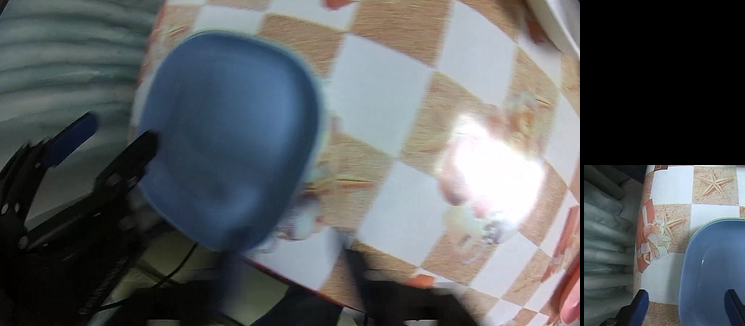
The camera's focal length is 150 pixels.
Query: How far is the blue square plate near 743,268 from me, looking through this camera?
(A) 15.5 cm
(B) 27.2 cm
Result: (A)
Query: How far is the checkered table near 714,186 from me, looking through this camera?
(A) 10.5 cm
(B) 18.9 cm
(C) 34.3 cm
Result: (B)
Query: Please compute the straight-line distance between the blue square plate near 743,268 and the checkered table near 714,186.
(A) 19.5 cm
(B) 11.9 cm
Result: (B)
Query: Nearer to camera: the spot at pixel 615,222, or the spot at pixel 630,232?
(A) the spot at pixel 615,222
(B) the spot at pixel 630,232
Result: (A)
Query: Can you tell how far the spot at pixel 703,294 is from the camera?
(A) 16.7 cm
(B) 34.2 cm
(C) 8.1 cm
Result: (A)
